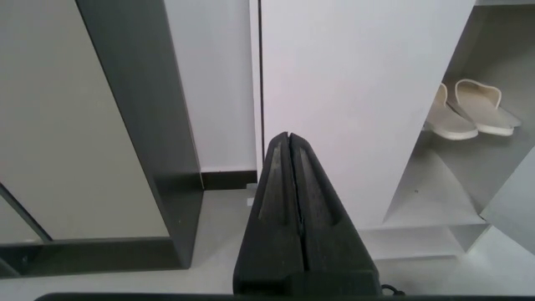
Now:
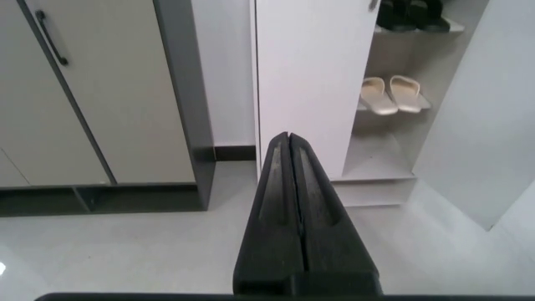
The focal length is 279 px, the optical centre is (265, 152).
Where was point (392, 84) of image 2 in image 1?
[457, 91]
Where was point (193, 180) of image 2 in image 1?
[164, 230]
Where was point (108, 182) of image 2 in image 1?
[38, 240]
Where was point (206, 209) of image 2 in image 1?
[188, 265]
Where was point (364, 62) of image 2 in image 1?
[448, 58]
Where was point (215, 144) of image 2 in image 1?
[202, 169]
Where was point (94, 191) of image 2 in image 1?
[27, 246]
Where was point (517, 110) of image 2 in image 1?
out of view
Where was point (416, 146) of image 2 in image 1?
[491, 181]
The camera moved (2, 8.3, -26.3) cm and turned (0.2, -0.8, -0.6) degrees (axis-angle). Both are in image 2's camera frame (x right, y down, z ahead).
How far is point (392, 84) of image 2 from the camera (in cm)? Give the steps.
In image 1: (457, 91)
Lens distortion: small
Corrected for the turn = (457, 91) rotated by (-0.2, 0.8, 0.6) degrees = (463, 93)
Parallax in x = 463 - 392 = 71 px
Pixels from centre = 463 - 265 = 198 px
Depth = (focal length * move right - pixels from centre * move ahead) / parallax = (279 * 2 - 198 * (-26.3)) / 71 = (558 - (-5207.4)) / 71 = 5765.4 / 71 = 81.2 cm
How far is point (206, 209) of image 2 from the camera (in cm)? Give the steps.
In image 1: (188, 265)
Lens distortion: small
Corrected for the turn = (188, 265) rotated by (-0.2, 0.8, 0.6) degrees = (191, 265)
Parallax in y = 265 - 209 = 56 px
Pixels from centre = 265 - 152 = 113 px
Depth = (focal length * move down - pixels from centre * move ahead) / parallax = (279 * 8.3 - 113 * (-26.3)) / 56 = (2315.7 - (-2971.9)) / 56 = 5287.6 / 56 = 94.4 cm
